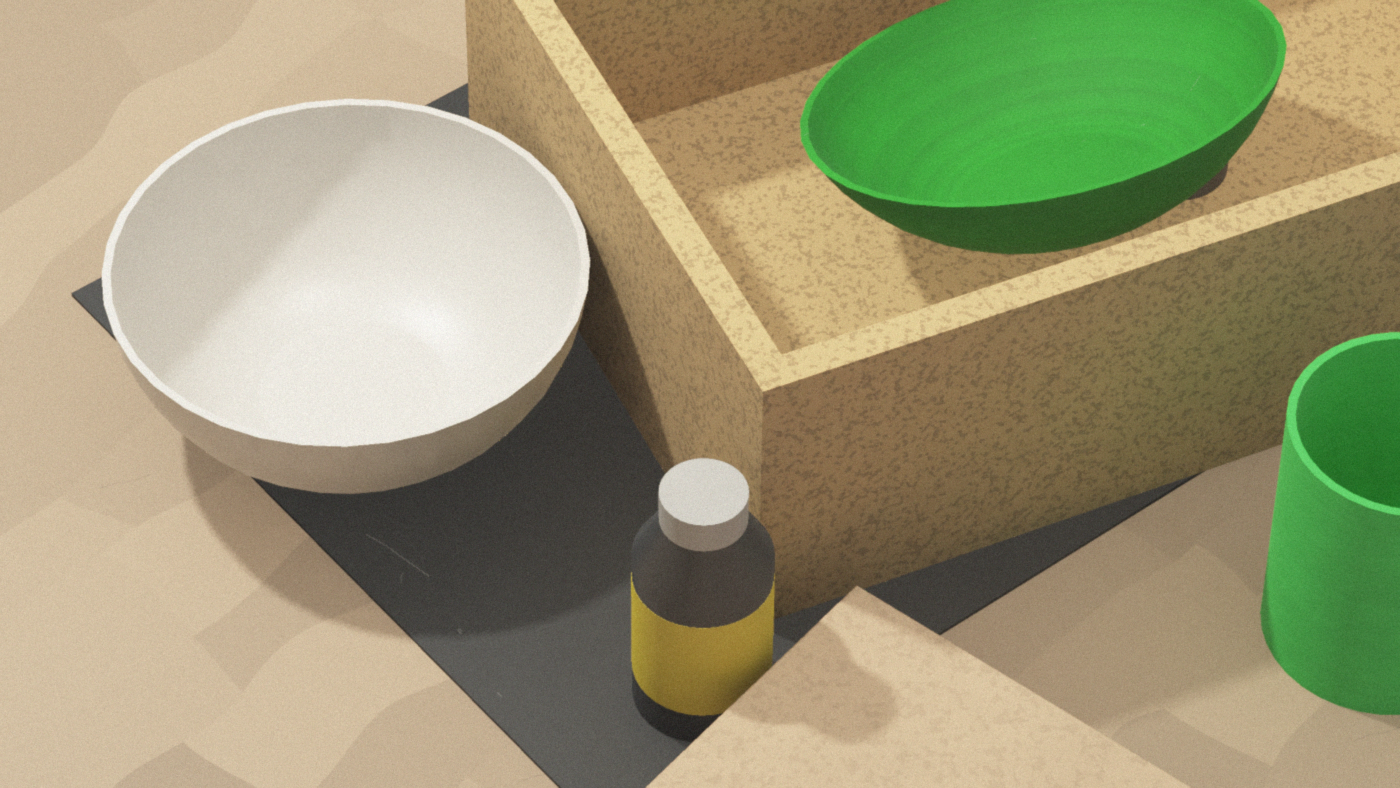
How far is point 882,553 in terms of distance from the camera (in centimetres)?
178.1

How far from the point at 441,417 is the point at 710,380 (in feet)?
0.46

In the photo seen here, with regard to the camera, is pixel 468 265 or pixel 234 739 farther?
pixel 468 265

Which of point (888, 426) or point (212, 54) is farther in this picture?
point (212, 54)

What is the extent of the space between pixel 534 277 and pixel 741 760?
0.24m

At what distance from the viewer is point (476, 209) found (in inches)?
73.46

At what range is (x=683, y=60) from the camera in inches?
76.18

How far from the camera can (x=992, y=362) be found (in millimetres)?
1733

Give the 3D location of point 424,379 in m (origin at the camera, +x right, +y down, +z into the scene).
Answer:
(-0.101, -0.005, 1.853)

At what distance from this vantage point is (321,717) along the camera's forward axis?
1.75m

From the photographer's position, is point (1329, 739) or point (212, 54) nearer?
point (1329, 739)

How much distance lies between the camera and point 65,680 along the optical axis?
1.76m

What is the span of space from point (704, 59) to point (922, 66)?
84mm

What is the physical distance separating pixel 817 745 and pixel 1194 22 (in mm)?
361

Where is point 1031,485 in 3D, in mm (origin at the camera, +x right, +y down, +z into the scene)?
(117, 32, 1791)

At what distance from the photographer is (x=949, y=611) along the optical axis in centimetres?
178.3

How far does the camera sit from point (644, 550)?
169.8 cm

